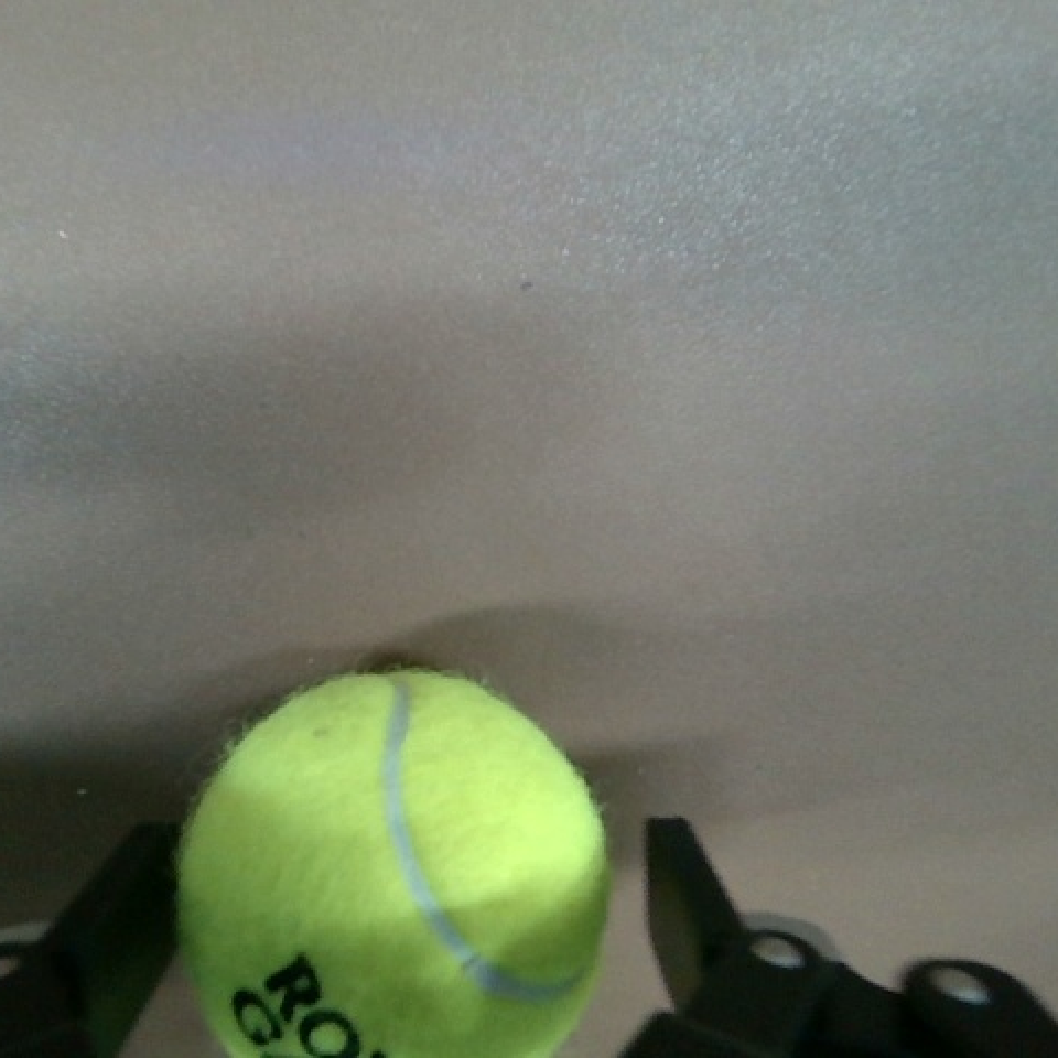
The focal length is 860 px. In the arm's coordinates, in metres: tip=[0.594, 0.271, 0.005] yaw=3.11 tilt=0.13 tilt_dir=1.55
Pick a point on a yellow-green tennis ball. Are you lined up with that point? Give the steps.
Yellow-green tennis ball: pixel (393, 865)
Where the gripper would land: (415, 821)
Error right in the picture ≈ 0.000 m
Error up in the picture ≈ 0.029 m (measured in the arm's xy plane; from this camera angle, the point appears below the landing spot)
Picture right, in the arm's axes = (cos(yaw), sin(yaw)) = (cos(3.11), sin(3.11)) = (-1.000, 0.032)
Picture up, in the arm's axes = (-sin(yaw), cos(yaw)) = (-0.032, -1.000)
Move = error right × picture right + error up × picture up = 0.000 × (-1.000, 0.032) + 0.029 × (-0.032, -1.000) = (-0.001, -0.029) m
Target = tip + move = (0.594, 0.271) + (-0.001, -0.029) = (0.593, 0.242) m
Distance to move = √((-0.001)² + (-0.029)²) = 0.029 m
Lined up (within 0.02 m)? 0.029 ≥ 0.02, so no
